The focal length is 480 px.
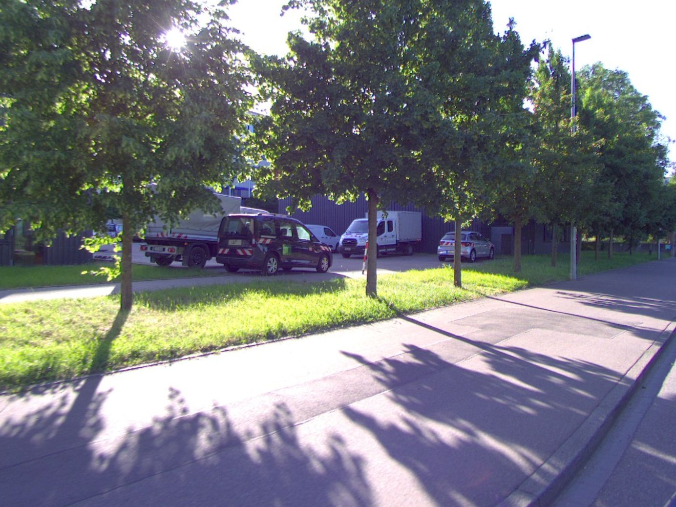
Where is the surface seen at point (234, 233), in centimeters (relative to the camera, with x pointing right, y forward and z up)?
(-307, 1424, 58)

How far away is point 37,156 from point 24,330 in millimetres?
2109

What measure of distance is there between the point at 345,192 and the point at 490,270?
886 cm

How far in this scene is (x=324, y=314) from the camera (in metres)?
8.03

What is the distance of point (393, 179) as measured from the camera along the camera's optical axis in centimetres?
857

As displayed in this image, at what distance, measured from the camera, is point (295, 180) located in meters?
9.05

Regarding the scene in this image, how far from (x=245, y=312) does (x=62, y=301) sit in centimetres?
322

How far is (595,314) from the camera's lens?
948 centimetres

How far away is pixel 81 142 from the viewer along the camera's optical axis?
247 inches

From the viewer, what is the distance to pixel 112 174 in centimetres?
631

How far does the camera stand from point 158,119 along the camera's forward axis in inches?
270

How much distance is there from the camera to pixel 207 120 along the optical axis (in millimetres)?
5671

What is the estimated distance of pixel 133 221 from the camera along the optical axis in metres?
6.60

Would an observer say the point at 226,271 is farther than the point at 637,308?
Yes

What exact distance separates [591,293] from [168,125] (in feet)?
38.1

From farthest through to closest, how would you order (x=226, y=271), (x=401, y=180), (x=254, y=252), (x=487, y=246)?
1. (x=487, y=246)
2. (x=226, y=271)
3. (x=254, y=252)
4. (x=401, y=180)

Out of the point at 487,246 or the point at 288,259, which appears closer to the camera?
the point at 288,259

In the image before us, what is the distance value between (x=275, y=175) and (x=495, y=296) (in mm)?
6227

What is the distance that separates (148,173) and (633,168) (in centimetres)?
2223

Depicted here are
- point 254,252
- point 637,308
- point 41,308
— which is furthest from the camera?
point 254,252

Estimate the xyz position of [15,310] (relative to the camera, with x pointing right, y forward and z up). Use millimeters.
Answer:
(-5018, 7343, -862)

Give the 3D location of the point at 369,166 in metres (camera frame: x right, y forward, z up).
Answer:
(0.55, 8.33, 1.44)

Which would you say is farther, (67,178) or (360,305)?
(360,305)
